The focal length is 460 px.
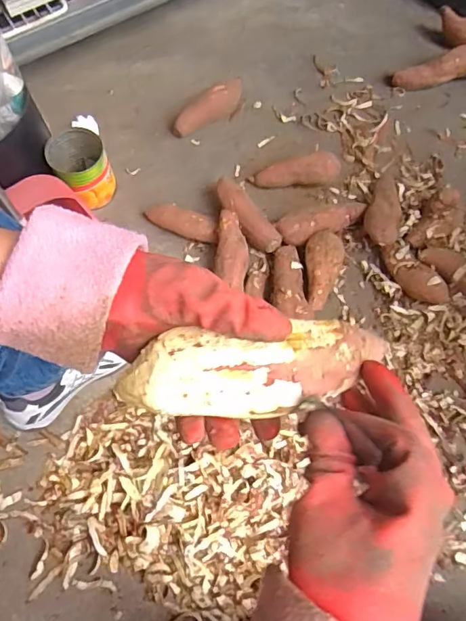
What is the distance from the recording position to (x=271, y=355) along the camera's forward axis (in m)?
0.282

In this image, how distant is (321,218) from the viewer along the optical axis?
32.60 inches

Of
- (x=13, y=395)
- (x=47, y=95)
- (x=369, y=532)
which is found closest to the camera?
(x=369, y=532)

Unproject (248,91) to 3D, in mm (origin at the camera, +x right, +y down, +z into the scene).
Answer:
(34, -482, 1021)

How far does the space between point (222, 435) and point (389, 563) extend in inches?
4.64

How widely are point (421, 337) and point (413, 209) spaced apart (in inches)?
10.04

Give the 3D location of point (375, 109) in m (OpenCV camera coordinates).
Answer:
(0.302, -0.427, 0.983)

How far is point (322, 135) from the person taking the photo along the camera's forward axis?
0.969 metres

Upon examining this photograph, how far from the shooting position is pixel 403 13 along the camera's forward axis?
3.500 feet

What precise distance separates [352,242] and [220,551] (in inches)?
22.58

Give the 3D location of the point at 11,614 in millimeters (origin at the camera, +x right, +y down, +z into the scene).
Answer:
(-324, 444, 677)

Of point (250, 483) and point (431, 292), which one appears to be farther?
point (431, 292)

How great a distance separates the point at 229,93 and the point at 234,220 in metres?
0.305

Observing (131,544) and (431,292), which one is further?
(431,292)

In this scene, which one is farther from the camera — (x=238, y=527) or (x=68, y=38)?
(x=68, y=38)

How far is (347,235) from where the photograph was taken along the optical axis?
0.870m

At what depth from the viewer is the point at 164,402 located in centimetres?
28.9

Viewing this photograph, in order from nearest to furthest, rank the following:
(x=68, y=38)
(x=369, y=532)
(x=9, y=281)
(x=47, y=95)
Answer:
1. (x=369, y=532)
2. (x=9, y=281)
3. (x=68, y=38)
4. (x=47, y=95)

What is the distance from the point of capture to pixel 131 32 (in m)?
1.075

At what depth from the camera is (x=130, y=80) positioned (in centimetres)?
102.4

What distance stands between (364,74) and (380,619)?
1.075 m

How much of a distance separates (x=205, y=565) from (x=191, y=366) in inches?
20.92

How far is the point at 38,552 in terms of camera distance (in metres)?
0.699
